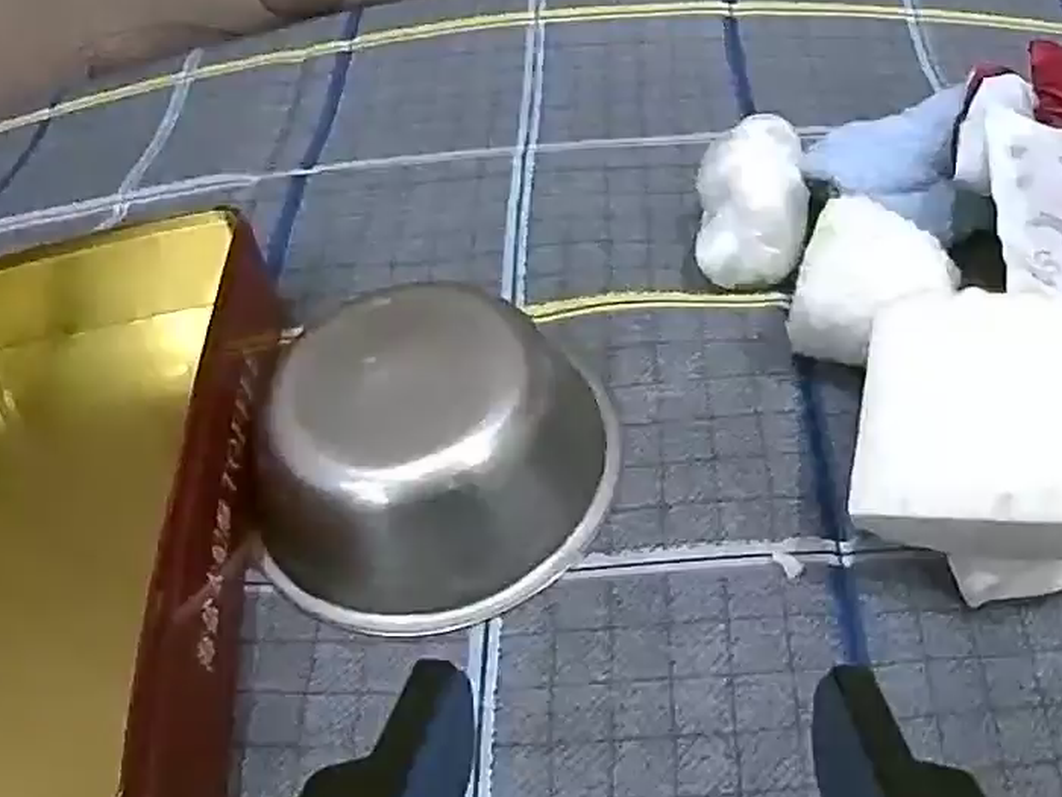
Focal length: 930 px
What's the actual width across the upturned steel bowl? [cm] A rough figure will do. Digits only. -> 11
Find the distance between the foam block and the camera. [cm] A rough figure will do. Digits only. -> 23
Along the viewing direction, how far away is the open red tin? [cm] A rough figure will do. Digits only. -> 24
